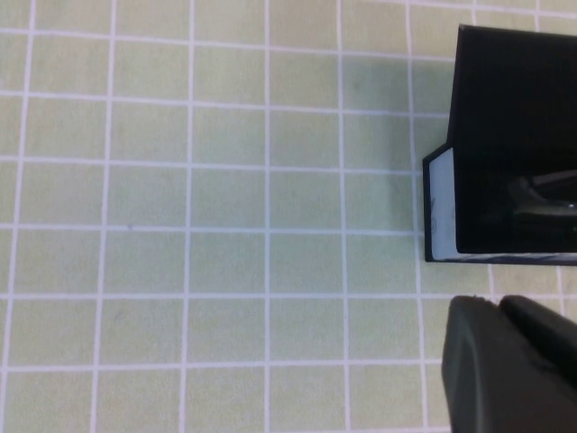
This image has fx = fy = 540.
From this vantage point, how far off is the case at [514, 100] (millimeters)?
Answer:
The camera is 317 mm from the case at [514, 100].
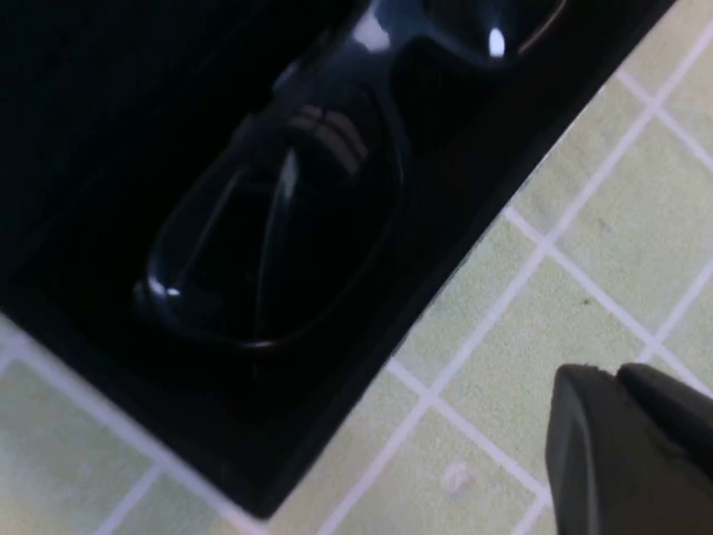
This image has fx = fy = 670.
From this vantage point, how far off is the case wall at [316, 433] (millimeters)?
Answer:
The camera is 121 mm from the case wall at [316, 433].
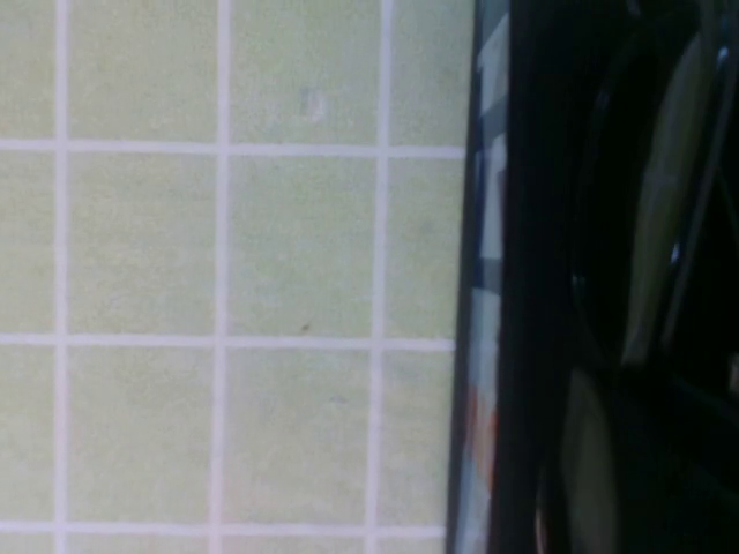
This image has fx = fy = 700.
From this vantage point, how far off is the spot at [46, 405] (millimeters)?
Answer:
The camera is 199 mm from the spot at [46, 405].
